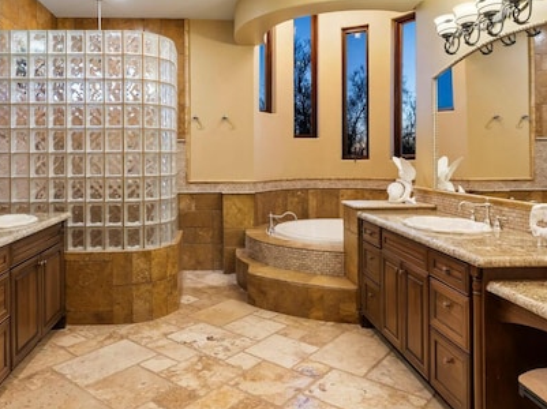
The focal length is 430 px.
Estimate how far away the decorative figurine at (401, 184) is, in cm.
336.3
